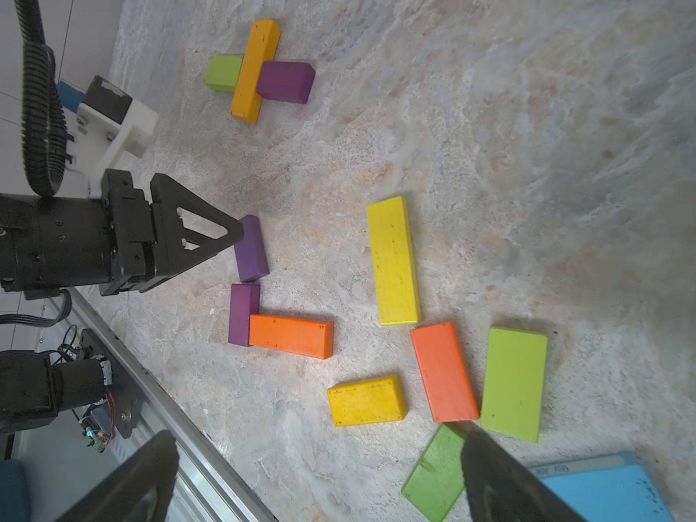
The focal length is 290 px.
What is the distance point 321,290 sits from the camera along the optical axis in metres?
0.273

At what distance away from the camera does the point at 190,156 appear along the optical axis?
377mm

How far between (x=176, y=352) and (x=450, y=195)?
36.4 centimetres

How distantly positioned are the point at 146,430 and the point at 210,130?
15.29 inches

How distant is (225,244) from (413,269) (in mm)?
175

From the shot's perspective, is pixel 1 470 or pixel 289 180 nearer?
pixel 289 180

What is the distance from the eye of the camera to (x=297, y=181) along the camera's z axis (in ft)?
0.970

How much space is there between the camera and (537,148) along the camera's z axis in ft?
0.691

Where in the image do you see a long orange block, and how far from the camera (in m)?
(292, 336), 0.265 m

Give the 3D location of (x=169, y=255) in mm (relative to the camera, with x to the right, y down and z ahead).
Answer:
(-140, -4, 216)

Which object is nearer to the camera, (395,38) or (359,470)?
(359,470)

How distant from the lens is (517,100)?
0.717ft

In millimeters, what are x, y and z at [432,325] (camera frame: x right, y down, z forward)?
(58, 43, 213)

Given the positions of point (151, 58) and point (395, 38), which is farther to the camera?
point (151, 58)

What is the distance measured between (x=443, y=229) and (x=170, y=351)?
14.34 inches

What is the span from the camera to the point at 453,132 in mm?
234

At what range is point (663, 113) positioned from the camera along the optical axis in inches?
7.37

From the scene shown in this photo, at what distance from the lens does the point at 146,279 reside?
0.209 metres
